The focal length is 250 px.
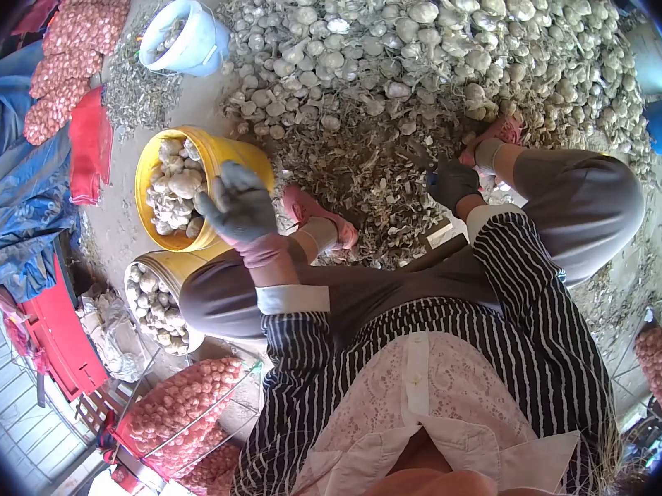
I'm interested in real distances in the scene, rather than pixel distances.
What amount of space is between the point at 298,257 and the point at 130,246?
1084 millimetres

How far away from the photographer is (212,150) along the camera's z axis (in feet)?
1.493

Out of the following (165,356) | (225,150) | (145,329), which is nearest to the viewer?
(225,150)

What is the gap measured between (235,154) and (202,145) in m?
0.106

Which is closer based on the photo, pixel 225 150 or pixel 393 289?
pixel 393 289

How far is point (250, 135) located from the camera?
2.345ft

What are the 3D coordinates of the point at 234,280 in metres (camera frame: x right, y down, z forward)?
(-0.167, 0.056, 0.413)

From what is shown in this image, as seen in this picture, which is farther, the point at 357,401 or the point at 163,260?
the point at 163,260

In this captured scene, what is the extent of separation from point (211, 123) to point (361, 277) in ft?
2.426

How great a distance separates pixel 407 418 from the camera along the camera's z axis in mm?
180

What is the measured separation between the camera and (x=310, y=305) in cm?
38.5

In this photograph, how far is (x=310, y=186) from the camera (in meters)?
0.694

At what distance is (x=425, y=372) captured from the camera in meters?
0.228

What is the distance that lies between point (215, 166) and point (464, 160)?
58.2cm

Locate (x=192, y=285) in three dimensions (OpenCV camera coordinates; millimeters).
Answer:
(-244, 66, 397)

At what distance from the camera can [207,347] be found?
1.100 meters

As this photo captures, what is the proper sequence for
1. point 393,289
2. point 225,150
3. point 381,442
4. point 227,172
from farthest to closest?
1. point 225,150
2. point 393,289
3. point 227,172
4. point 381,442

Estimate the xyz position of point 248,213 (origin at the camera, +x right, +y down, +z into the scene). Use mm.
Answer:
(-124, -52, 365)

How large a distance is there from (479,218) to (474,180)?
0.424 ft

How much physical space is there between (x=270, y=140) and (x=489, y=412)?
799 millimetres

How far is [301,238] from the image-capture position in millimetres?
609

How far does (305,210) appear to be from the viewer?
2.184 ft
